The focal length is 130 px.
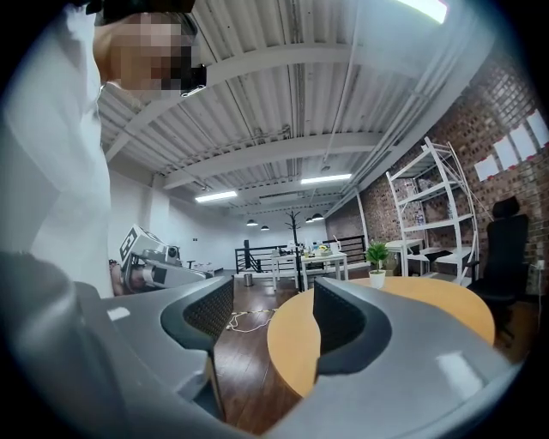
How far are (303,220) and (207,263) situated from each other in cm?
433.2

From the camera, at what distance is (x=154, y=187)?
9.027ft

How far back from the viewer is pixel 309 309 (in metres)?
0.604

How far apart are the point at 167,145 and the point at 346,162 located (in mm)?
4522

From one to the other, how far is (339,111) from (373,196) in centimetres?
294.1

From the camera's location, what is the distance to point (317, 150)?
90.30 inches

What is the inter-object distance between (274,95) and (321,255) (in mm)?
2787

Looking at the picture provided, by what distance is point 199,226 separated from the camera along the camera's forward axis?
4.664 meters

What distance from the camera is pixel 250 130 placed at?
7.067ft

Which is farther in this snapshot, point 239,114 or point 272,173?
point 272,173

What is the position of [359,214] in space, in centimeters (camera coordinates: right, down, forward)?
(321.1, 1.9, 422.0)

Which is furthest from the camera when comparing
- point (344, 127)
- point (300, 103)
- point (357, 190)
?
point (357, 190)

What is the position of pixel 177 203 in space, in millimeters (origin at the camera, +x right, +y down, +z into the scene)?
(-3130, -351, 3741)

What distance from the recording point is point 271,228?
17.261 ft

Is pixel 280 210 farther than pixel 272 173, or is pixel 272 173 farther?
pixel 280 210

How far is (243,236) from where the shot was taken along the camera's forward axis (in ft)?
18.338

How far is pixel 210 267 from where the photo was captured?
15.808 feet

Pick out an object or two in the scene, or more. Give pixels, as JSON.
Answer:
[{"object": "table", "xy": [287, 343]}]
